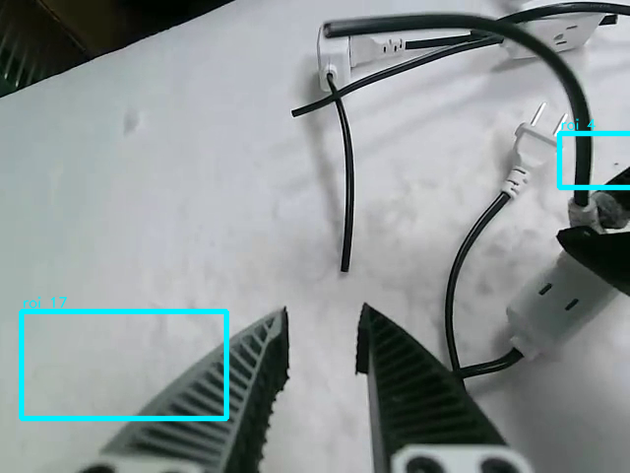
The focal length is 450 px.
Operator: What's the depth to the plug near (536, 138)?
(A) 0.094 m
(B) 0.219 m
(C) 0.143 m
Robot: (B) 0.219 m
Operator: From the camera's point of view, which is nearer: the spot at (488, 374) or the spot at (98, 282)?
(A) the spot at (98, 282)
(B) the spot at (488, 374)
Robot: (B) the spot at (488, 374)
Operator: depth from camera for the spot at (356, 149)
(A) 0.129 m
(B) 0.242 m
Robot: (B) 0.242 m
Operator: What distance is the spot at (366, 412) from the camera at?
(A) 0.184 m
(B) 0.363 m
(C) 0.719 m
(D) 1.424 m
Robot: (A) 0.184 m
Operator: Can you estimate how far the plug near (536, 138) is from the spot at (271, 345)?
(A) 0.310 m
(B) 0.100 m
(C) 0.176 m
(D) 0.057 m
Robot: (C) 0.176 m
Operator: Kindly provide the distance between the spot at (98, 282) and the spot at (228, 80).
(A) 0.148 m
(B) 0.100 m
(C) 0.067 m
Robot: (A) 0.148 m
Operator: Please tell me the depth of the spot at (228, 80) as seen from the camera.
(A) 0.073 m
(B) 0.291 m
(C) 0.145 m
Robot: (B) 0.291 m
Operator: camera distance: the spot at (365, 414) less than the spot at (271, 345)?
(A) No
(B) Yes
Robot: (A) No
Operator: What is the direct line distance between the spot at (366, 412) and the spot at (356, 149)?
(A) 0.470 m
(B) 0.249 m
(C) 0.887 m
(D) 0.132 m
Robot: (D) 0.132 m
